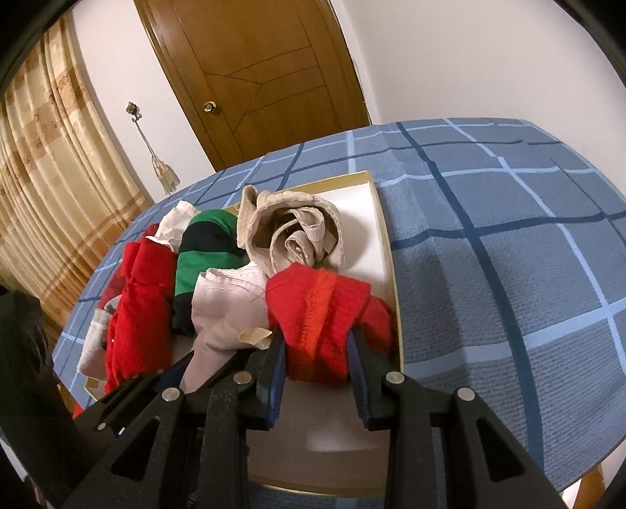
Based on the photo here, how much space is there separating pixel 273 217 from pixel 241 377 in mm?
94

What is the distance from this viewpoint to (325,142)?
43.0 cm

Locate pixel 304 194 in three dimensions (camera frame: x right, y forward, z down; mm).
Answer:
(-7, 139, -45)

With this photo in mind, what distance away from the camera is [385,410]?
6.5cm

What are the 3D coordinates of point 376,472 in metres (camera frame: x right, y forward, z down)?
(0.030, 0.084, 0.100)

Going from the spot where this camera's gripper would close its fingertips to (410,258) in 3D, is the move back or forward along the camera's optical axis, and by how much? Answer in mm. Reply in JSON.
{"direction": "forward", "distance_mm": 45}

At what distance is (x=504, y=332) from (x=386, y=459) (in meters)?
0.099

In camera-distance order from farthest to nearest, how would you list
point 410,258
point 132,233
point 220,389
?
1. point 132,233
2. point 410,258
3. point 220,389

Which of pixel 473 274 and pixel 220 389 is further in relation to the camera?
pixel 473 274

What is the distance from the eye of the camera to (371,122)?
116.6 centimetres

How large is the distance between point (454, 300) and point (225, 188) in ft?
1.402

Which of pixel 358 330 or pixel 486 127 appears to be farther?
pixel 486 127

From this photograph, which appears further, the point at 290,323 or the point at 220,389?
the point at 290,323

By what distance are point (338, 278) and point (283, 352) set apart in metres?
0.047

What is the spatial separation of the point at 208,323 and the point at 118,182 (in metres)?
1.343

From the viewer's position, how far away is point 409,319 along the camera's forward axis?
142 mm

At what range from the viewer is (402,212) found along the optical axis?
0.698ft

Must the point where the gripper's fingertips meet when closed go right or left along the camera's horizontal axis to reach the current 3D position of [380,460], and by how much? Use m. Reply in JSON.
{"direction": "right", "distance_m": 0.031}

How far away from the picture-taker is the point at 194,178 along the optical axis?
114.6cm

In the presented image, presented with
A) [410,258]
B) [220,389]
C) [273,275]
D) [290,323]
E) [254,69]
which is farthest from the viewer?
[254,69]

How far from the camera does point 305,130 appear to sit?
1.123 m

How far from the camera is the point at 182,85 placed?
787 millimetres

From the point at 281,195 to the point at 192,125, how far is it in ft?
4.052

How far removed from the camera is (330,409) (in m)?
0.118

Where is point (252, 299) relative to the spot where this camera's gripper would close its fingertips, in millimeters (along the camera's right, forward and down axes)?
(-38, 8, -19)

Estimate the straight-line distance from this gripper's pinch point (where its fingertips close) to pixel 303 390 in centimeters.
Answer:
3.6

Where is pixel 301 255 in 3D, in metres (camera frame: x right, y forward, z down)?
(-0.009, 0.140, -0.008)
